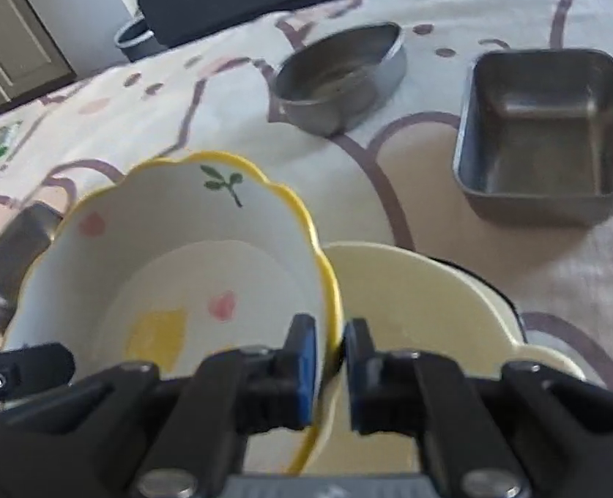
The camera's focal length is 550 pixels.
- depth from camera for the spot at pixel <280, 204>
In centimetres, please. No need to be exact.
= 17
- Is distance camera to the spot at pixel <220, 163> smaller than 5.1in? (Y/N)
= N
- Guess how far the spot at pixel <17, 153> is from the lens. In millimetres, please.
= 598
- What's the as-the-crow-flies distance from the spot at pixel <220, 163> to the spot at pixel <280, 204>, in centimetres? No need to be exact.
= 3
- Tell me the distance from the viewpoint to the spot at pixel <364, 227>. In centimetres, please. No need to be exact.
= 35
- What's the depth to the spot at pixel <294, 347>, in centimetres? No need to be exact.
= 11
